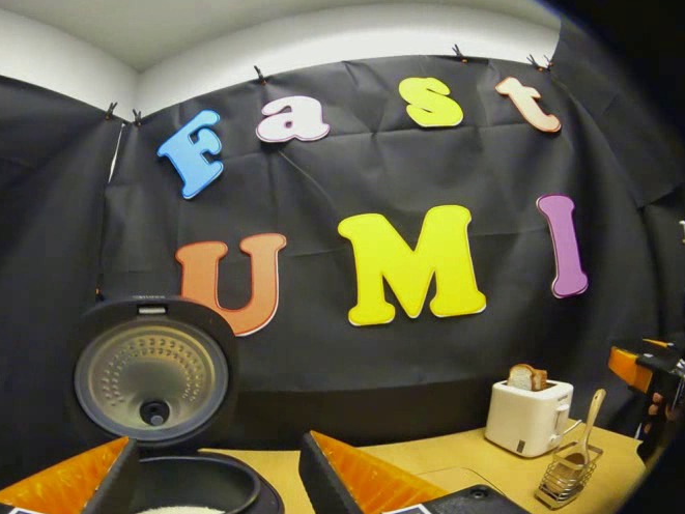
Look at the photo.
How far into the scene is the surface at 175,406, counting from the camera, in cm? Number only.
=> 32.8
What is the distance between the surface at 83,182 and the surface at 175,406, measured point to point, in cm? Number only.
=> 95.2
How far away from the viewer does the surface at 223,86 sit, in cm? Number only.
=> 106.2
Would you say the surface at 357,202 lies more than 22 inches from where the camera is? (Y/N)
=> Y
